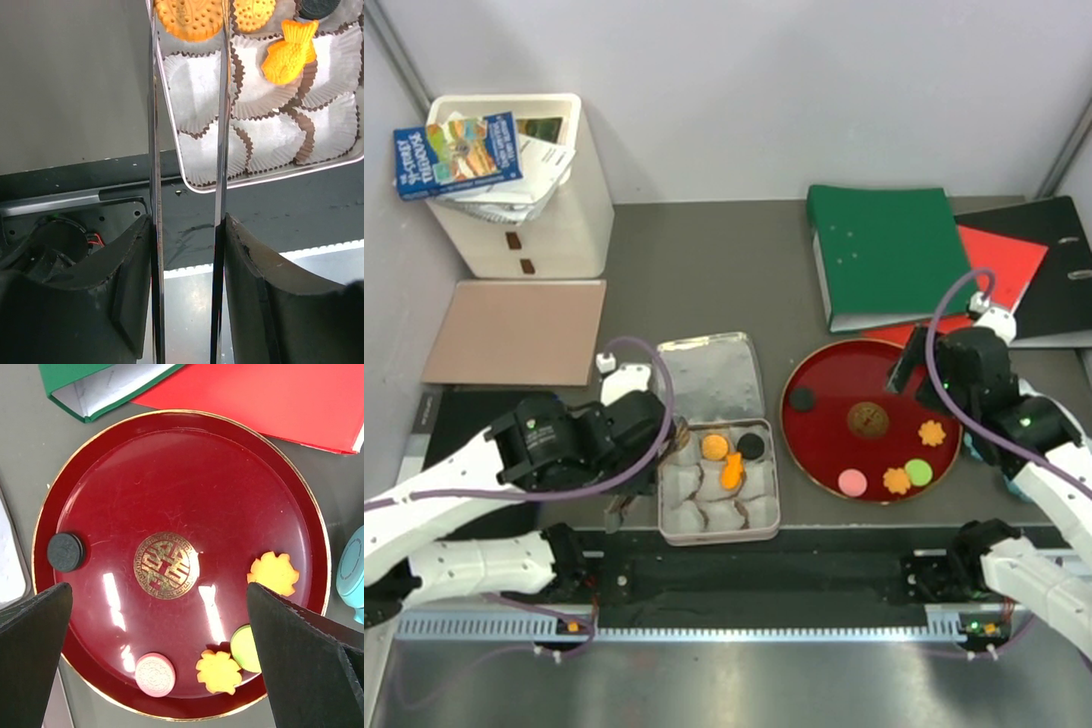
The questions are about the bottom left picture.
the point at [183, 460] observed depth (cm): 30
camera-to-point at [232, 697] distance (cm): 28
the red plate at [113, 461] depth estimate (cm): 32
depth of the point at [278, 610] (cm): 11
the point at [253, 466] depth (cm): 28
